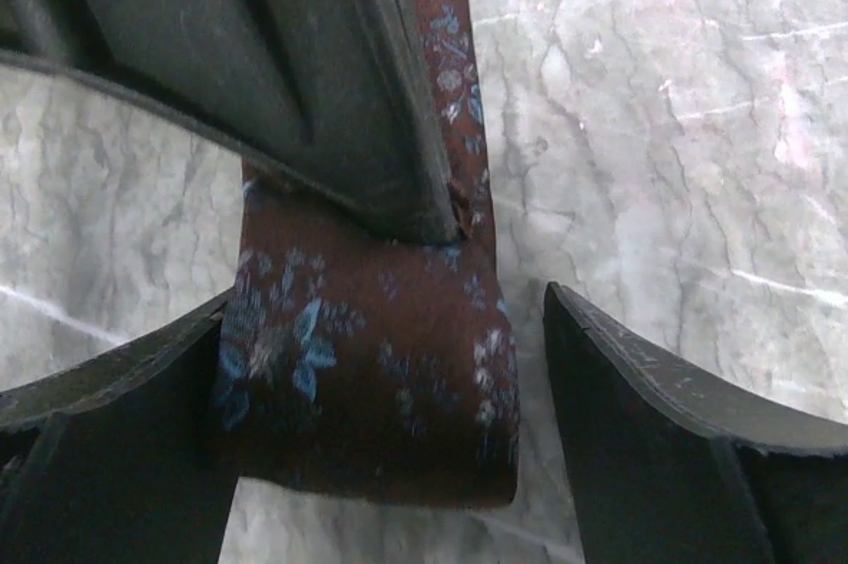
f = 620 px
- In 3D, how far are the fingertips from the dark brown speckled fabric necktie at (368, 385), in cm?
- 4.2 cm from the fingertips.
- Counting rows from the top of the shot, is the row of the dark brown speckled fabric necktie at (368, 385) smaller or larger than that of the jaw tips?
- The row number is larger for the dark brown speckled fabric necktie at (368, 385).
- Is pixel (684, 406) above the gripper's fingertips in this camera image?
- No.
